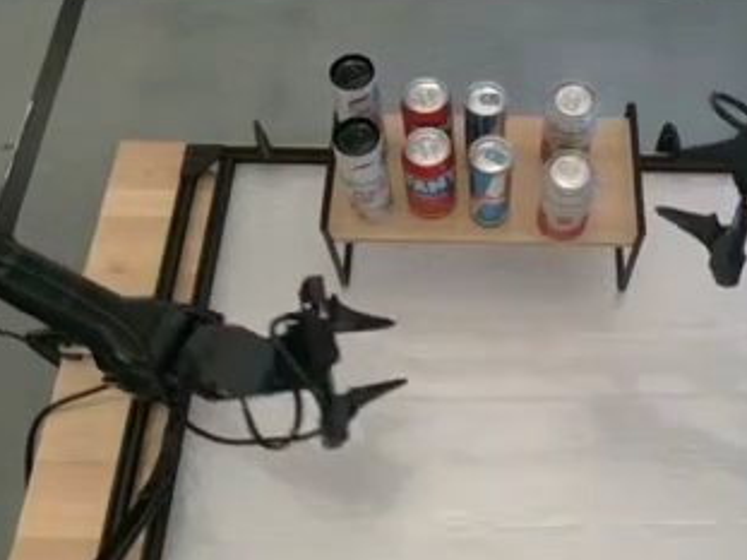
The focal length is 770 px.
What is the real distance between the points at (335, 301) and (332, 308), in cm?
1.0
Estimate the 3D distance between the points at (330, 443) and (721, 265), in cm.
42.1
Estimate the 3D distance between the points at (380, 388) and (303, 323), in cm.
12.0
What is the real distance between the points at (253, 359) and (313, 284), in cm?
14.1
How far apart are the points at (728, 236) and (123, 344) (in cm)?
57.9
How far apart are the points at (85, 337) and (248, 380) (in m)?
0.298
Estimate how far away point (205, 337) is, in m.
0.689
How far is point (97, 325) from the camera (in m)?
0.725
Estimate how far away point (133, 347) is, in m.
0.727
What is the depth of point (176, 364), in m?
0.727
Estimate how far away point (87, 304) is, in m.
0.726
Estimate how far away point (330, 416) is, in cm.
77.5
